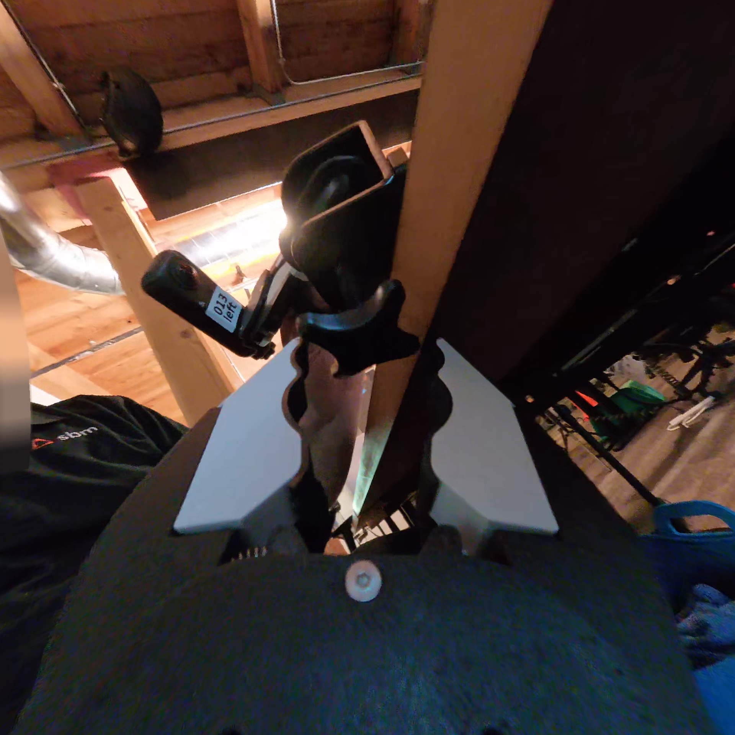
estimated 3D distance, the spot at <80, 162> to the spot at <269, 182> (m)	0.95
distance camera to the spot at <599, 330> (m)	0.32
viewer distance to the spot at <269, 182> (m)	1.73
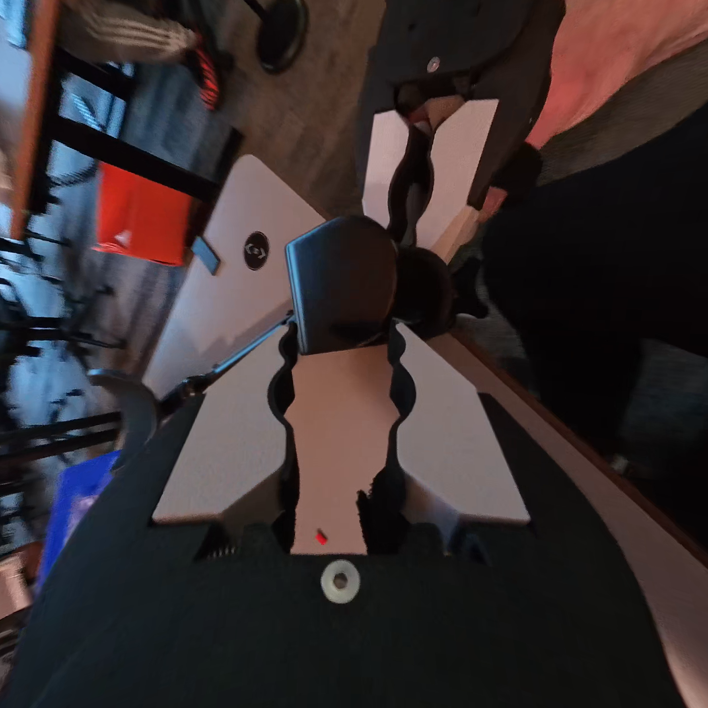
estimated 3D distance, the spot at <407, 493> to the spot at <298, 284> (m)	0.12
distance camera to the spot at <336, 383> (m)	0.26
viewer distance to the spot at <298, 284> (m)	0.16
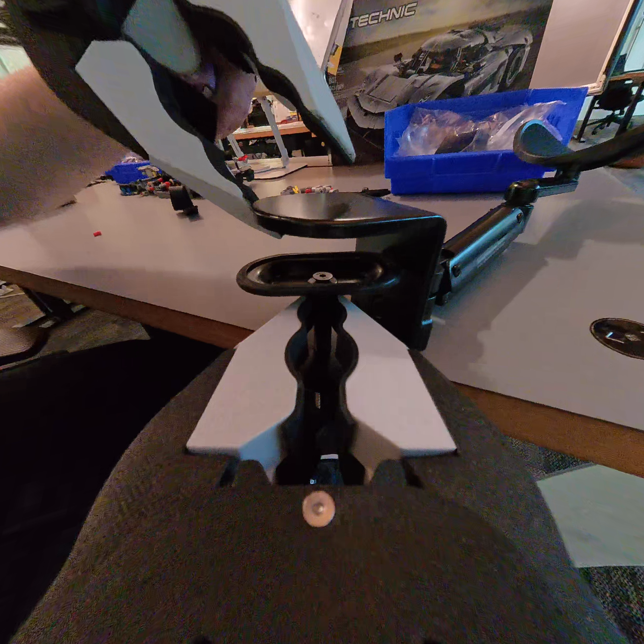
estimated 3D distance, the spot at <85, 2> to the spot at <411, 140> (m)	0.39
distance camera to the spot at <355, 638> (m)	0.04
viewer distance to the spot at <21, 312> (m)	1.84
